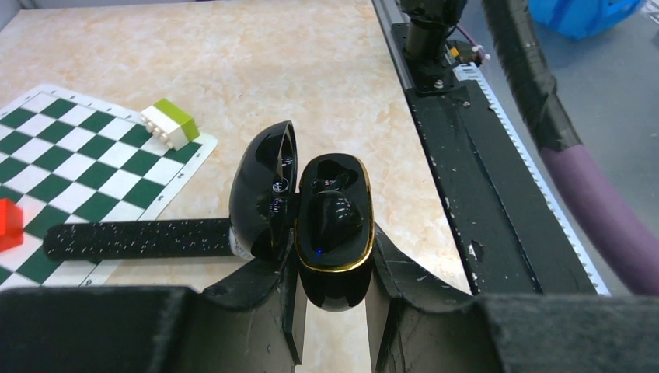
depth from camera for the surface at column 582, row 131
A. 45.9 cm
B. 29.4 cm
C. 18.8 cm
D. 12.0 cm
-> A.
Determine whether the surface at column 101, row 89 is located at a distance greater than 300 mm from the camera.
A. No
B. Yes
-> B.
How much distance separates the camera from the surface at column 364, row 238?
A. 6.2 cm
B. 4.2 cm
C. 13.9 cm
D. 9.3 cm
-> D.
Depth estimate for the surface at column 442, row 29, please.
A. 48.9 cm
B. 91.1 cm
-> A.
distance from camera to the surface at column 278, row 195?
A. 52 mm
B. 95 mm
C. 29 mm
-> B.
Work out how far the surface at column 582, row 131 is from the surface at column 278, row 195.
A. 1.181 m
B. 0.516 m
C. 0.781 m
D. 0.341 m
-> B.
